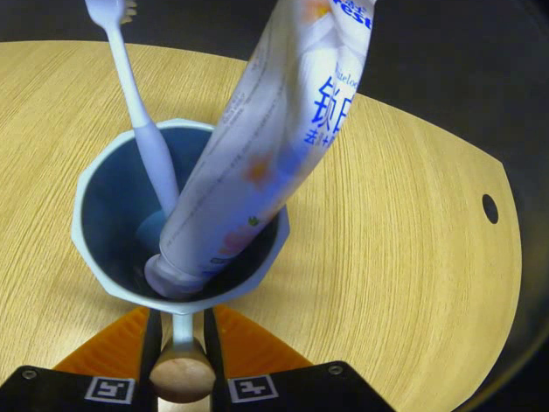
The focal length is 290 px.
Which is the far one, the surface at (268, 105) or the surface at (104, 35)? Answer in JSON.
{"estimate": "surface at (104, 35)"}
Which is nearest the camera out of the surface at (334, 219) and the pale blue faceted cup at (105, 271)? Answer in JSON.
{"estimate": "pale blue faceted cup at (105, 271)"}
I need to know: is the surface at (413, 204) nearer the camera than the surface at (306, 350) is? Answer in JSON.
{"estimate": false}
How do the surface at (206, 59) and the surface at (320, 145) compare, which is closer to the camera? Answer in JSON.
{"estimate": "surface at (320, 145)"}
